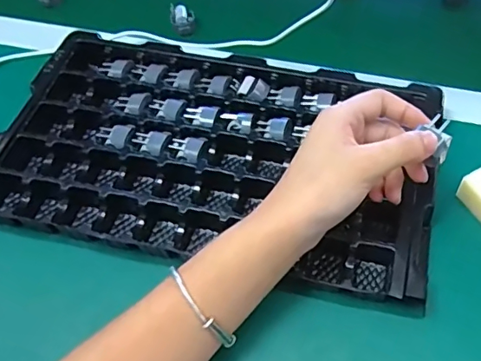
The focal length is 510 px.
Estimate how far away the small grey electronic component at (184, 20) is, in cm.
53.6
